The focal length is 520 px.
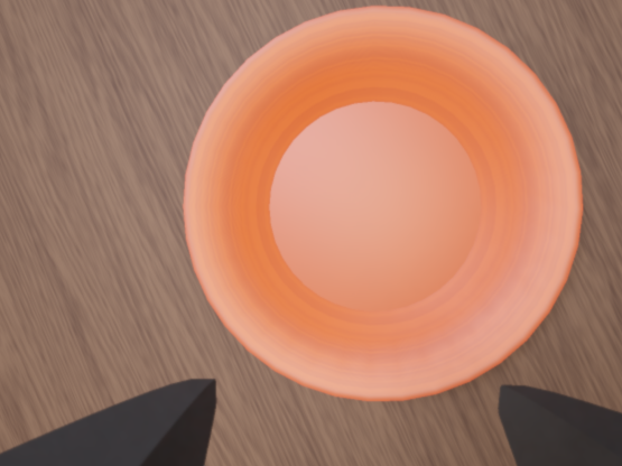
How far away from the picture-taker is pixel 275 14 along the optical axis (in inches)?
11.17

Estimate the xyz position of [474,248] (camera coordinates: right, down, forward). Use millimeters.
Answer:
(85, 8, 271)

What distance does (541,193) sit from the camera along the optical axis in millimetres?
254

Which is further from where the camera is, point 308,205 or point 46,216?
point 46,216

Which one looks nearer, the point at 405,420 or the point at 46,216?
the point at 405,420

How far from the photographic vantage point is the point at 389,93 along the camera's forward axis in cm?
27.2

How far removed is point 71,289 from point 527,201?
261mm

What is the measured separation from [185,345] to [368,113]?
6.58 inches

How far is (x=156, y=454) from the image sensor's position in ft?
0.23

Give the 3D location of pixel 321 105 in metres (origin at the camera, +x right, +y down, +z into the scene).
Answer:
(0.005, -0.068, 0.277)

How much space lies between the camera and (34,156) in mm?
309

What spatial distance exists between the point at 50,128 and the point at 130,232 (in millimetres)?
79

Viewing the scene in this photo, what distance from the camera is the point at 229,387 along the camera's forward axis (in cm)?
29.9

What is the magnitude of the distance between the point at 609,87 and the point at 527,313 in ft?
0.39

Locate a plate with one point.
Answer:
[382,203]

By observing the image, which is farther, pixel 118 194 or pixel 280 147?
pixel 118 194

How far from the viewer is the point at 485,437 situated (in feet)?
0.92

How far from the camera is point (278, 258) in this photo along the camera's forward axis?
286 millimetres
